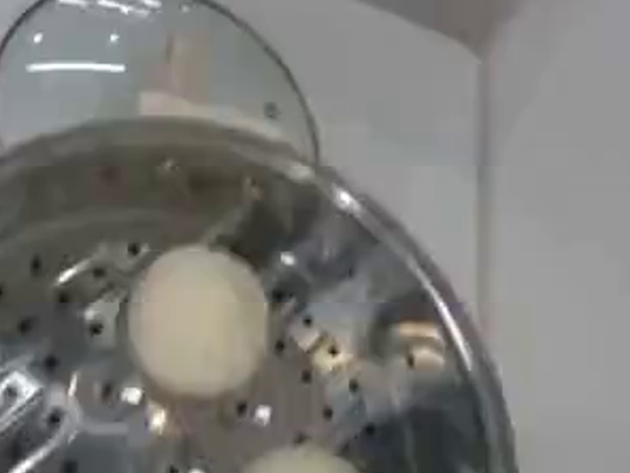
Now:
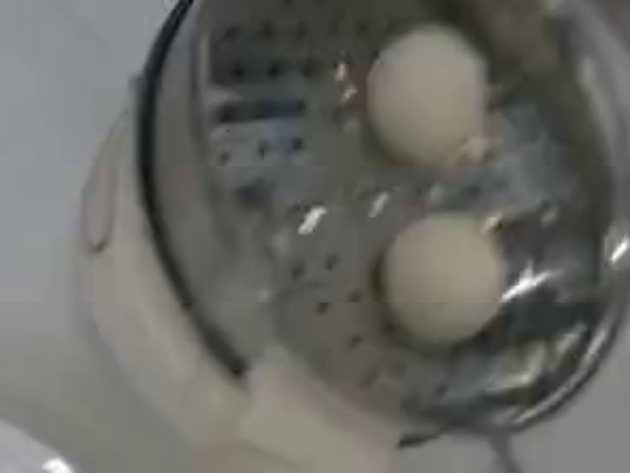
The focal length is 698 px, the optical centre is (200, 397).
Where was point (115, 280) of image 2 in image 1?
out of view
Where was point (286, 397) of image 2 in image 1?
out of view
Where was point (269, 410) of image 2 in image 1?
out of view
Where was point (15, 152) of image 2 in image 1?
out of view
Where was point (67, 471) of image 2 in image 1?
out of view
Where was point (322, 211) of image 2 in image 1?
out of view
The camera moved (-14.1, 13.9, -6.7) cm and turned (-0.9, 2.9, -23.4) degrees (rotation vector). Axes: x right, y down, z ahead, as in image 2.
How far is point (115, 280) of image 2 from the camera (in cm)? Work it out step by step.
Match in image 1: out of view, so can't triangulate
Depth ≈ 42.3 cm
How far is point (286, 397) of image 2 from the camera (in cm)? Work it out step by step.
Match in image 1: out of view, so can't triangulate
Depth ≈ 31.6 cm
